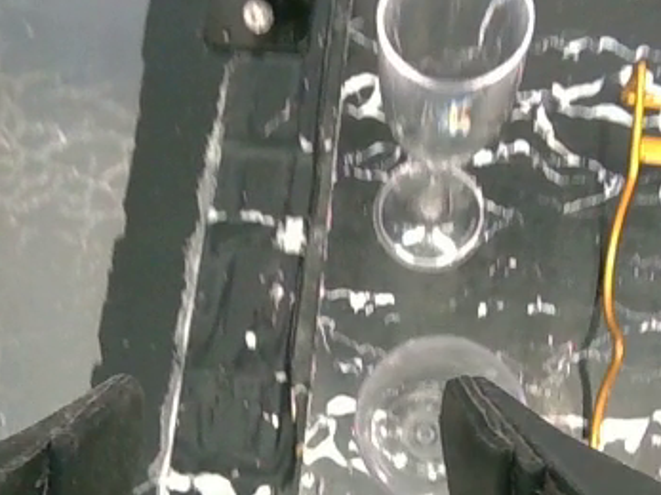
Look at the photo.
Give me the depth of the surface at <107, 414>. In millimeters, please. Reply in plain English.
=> Looking through the camera, the surface at <107, 414> is about 121 mm away.
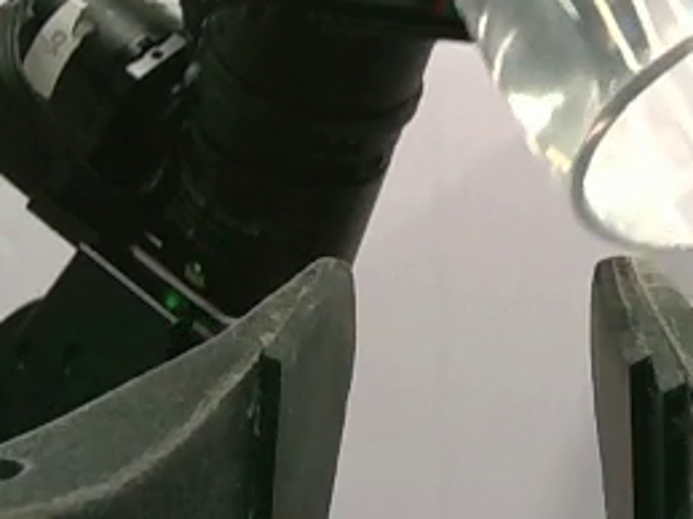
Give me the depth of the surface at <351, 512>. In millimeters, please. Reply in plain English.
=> Looking through the camera, the surface at <351, 512> is about 797 mm away.
